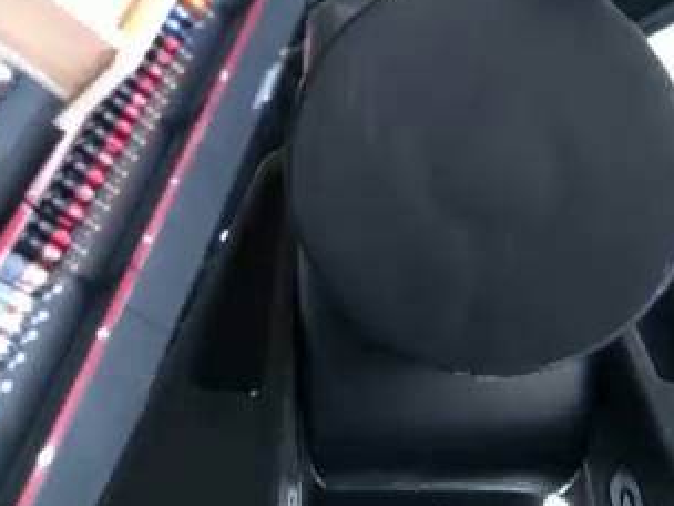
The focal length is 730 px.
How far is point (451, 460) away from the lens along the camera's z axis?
90 millimetres

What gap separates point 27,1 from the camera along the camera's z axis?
25.63 inches

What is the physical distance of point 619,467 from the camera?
0.086 m

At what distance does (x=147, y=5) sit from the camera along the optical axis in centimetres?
70.3
